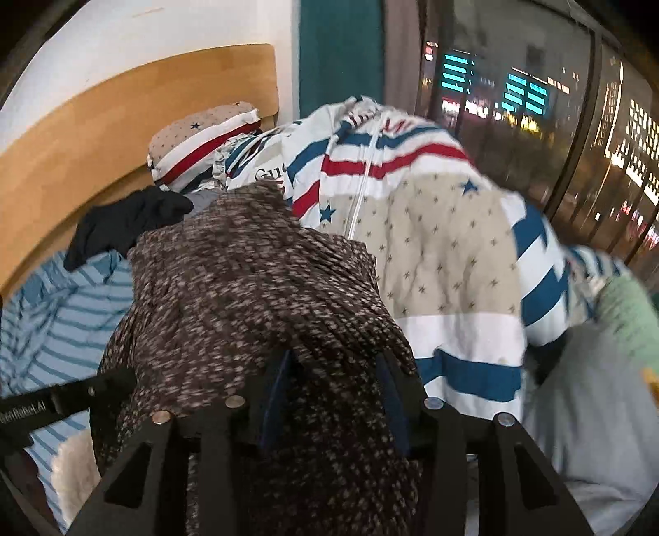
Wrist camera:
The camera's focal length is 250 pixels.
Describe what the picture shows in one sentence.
Two black gripper jaws are at a dark speckled cloth on a messy bed piled with patterned bedding and clothes, with city lights visible through windows behind it.
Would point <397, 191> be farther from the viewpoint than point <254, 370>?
Yes.
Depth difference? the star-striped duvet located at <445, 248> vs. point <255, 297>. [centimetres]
12.1 cm.
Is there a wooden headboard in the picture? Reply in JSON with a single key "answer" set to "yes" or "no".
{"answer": "yes"}
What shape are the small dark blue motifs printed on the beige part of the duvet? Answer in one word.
Star
